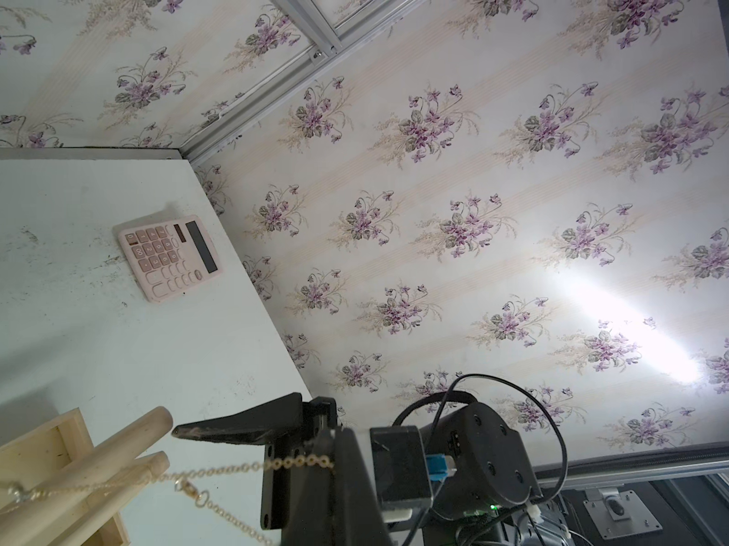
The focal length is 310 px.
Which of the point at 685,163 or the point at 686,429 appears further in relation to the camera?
the point at 686,429

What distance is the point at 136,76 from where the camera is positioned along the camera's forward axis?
0.403 metres

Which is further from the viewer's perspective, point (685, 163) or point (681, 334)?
point (681, 334)

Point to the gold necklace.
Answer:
(236, 467)

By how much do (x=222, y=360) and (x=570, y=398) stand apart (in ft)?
2.517

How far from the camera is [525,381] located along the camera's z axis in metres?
0.757

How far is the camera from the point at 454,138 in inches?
24.49

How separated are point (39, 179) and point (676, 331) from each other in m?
1.115

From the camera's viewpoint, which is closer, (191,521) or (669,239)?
(191,521)

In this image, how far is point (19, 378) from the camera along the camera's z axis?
0.295 meters

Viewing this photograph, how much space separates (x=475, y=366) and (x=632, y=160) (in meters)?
0.488

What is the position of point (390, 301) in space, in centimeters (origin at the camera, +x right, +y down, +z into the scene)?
(5.8, 6.5, 75.1)

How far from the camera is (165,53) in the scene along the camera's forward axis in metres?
0.397

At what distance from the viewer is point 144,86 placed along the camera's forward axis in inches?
16.90

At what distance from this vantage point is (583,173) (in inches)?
24.09

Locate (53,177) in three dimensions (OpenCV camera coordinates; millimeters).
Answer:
(-433, -124, 386)

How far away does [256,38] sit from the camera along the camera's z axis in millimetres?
472

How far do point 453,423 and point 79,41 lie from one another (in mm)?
514
